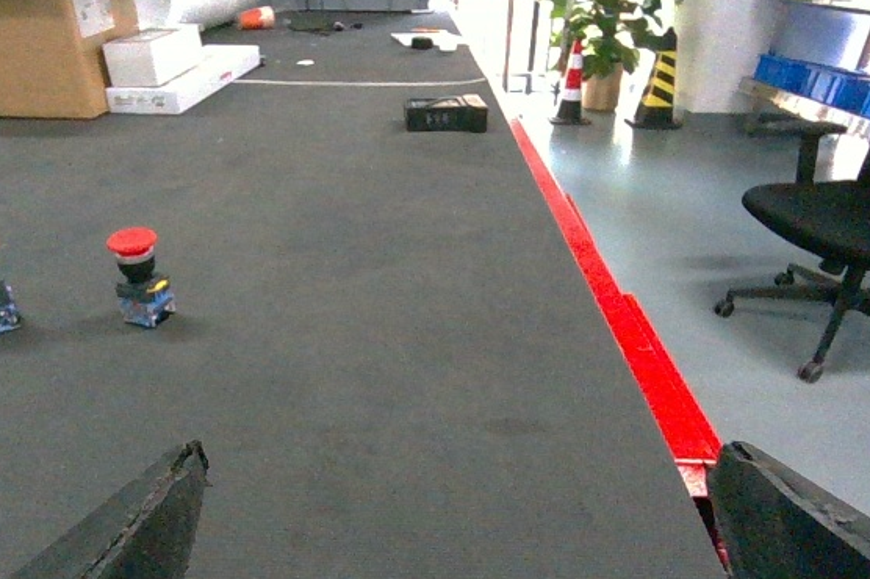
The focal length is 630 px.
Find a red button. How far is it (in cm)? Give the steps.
Location: (130, 241)
Edges: (107, 241), (155, 241)
Apparent size = 155 - 107 = 48 px
Actual size ≈ 3.9 cm
Depth = focal length × actual size / apparent size = 630 × 3.9 / 48 = 51.2 cm
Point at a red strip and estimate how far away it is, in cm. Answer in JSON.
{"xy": [687, 431], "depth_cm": 44.0}
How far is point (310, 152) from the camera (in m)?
0.994
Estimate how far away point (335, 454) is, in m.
0.411
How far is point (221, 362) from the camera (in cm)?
49.8
